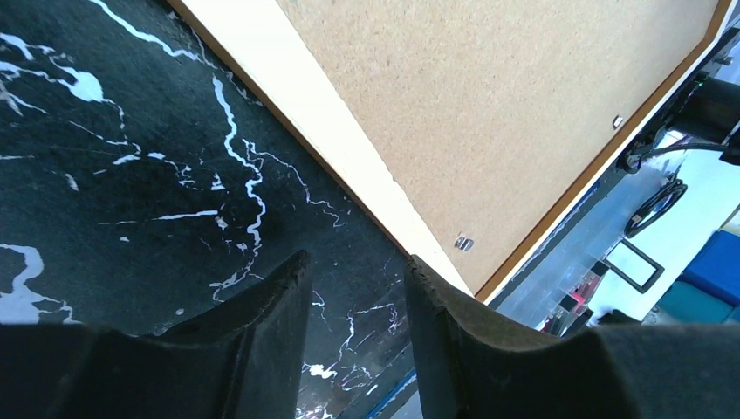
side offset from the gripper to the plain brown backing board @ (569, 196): right by 17.8 centimetres
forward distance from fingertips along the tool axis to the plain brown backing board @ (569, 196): 13.3 centimetres
